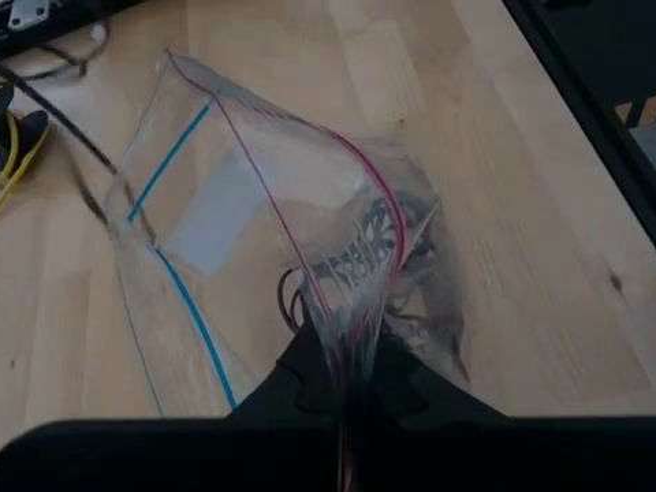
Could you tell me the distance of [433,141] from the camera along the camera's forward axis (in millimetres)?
285

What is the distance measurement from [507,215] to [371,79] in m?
0.140

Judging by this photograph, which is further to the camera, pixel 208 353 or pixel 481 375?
pixel 208 353

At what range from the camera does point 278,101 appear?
33.2 centimetres

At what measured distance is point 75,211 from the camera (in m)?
0.333

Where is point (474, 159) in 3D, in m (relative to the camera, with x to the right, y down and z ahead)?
(0.088, -0.052, 0.273)

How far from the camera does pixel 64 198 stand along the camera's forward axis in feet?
1.121

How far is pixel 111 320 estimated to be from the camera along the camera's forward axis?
0.282 metres

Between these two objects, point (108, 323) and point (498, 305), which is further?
point (108, 323)

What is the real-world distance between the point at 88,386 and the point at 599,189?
0.320 meters

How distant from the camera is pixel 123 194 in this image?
32.8cm

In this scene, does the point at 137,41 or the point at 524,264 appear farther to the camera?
the point at 137,41

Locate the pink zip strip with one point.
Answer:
(399, 233)

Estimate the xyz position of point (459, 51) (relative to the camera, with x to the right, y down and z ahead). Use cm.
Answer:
(9.1, -13.5, 31.2)

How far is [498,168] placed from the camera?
266mm

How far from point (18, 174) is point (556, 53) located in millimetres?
412

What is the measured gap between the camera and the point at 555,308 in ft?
0.742

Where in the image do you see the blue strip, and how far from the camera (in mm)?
(168, 151), 332 mm

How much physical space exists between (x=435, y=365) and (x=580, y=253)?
3.74 inches
